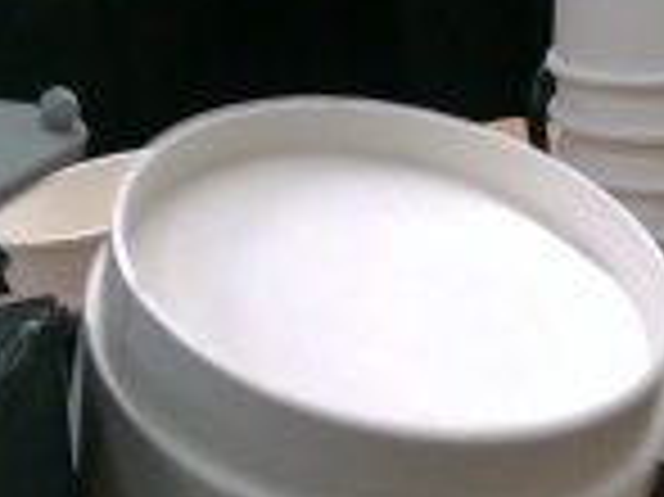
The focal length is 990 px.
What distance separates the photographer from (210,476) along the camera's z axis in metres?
0.09

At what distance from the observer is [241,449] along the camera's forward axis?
92 millimetres

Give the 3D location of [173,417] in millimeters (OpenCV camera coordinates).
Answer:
(-15, 16, 95)

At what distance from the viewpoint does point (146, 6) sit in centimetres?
128.3

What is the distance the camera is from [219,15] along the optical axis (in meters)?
1.34

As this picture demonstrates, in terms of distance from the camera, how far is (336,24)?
1.46 meters

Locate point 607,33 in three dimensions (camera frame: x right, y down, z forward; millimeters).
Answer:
(73, -57, 264)

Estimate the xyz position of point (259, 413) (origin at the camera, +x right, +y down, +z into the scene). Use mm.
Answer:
(-7, 15, 90)

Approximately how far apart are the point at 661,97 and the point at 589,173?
0.107 feet

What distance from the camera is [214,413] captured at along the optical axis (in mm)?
92

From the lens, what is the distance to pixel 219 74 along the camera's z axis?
136.1cm

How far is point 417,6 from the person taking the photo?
1475 mm

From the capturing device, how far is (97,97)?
4.165 ft
